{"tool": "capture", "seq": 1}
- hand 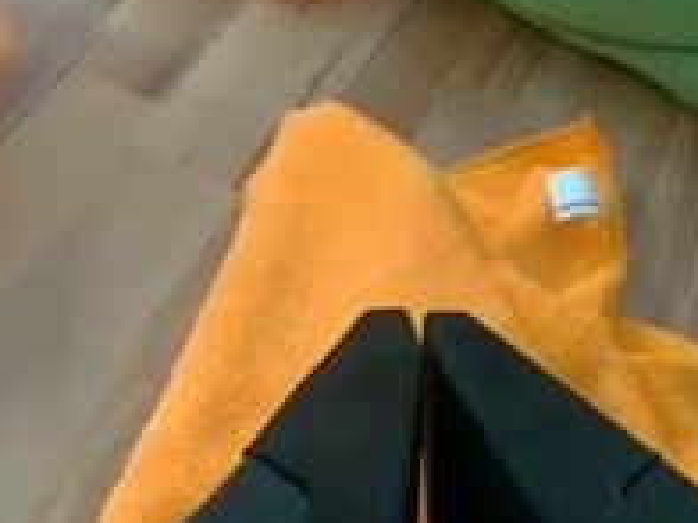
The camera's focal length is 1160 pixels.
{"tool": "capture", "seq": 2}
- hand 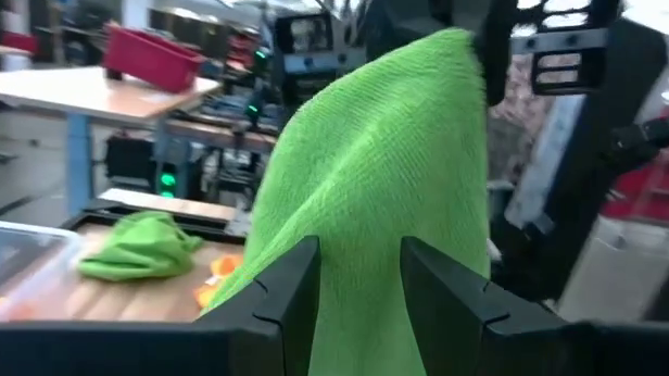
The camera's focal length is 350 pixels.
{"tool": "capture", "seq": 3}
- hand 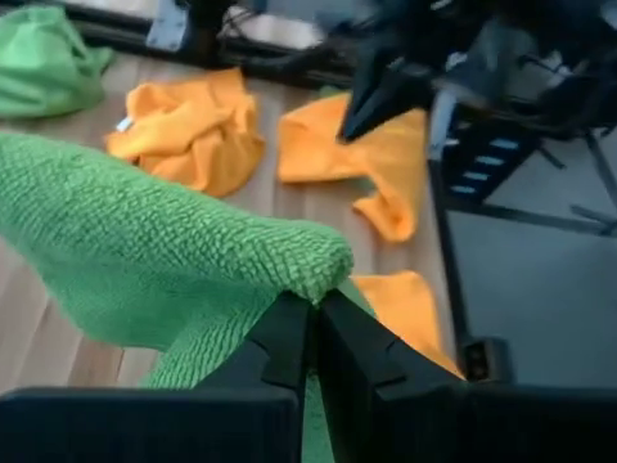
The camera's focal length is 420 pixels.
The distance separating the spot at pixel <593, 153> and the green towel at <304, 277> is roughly 277.9cm.
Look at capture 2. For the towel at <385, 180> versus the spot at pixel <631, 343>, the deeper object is the towel at <385, 180>.
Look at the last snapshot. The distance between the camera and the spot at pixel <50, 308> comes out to 39.9cm.
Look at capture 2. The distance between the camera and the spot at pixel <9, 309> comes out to 30.3cm.
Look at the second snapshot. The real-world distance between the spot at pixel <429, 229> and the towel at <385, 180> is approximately 2.2cm.
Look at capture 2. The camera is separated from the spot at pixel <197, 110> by 203.4cm.
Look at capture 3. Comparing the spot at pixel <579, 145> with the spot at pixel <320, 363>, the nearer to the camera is the spot at pixel <320, 363>.
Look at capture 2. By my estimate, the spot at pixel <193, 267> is 64.8cm from the camera.
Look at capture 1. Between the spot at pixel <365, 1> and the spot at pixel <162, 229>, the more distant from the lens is the spot at pixel <365, 1>.
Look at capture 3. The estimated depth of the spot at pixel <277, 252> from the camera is 10.2cm.
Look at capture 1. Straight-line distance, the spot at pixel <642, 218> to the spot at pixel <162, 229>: 17.6cm.
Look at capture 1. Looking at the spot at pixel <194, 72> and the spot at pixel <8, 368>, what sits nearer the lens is the spot at pixel <8, 368>.
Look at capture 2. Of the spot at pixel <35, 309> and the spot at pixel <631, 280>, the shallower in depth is the spot at pixel <35, 309>.
